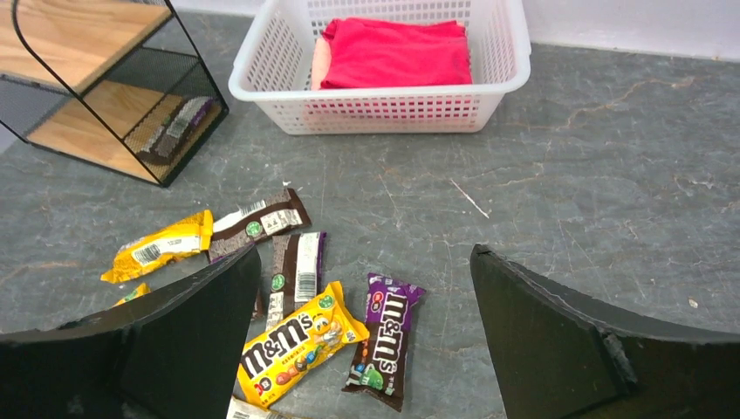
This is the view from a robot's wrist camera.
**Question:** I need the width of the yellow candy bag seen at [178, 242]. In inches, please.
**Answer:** ~1.5 in

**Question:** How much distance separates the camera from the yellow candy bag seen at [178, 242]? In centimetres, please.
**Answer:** ~42.2 cm

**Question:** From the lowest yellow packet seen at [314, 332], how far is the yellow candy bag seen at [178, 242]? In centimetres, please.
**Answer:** ~19.4 cm

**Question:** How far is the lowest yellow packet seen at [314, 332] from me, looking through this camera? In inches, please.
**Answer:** ~13.9 in

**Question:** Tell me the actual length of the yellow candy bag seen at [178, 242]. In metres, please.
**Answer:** ~0.128 m

